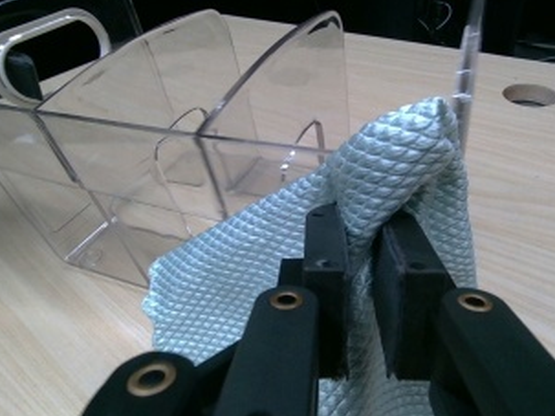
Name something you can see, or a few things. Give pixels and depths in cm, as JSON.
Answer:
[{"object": "blue cloth", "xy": [387, 171], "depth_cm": 8.4}]

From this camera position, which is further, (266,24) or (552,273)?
(266,24)

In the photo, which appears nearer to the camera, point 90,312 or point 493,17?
point 90,312

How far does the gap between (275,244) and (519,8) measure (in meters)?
1.684

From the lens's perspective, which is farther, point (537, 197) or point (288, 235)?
point (537, 197)

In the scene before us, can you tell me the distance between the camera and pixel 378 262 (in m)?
0.087

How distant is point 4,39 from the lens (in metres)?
0.232

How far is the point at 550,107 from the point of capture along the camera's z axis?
1.101 feet

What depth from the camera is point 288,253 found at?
109 mm

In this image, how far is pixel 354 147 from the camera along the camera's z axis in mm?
87

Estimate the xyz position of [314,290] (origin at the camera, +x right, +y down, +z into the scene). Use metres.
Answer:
(0.007, 0.015, 0.073)

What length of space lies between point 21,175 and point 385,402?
0.690 feet

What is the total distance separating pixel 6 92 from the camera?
24.0cm

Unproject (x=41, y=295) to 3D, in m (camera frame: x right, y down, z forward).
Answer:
(-0.147, 0.055, 0.265)

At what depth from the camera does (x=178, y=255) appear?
0.429ft

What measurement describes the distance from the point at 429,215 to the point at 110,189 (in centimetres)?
15.5

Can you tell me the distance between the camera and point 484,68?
1.353 ft

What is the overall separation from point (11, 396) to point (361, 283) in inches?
8.29
